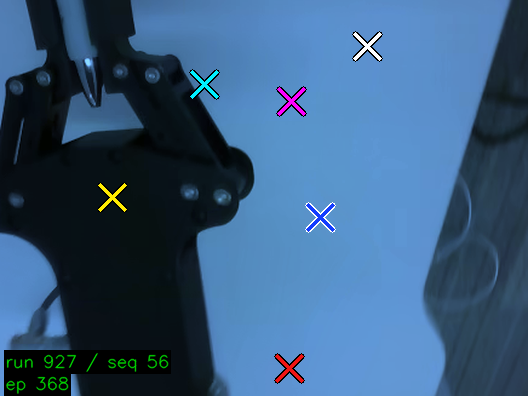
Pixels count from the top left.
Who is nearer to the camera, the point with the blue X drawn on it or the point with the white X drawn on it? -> point with the white X drawn on it
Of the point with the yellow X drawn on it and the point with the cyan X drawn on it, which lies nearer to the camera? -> point with the yellow X drawn on it
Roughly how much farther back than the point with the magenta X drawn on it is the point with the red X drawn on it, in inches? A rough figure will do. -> 4
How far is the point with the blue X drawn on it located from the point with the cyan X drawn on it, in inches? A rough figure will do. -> 4
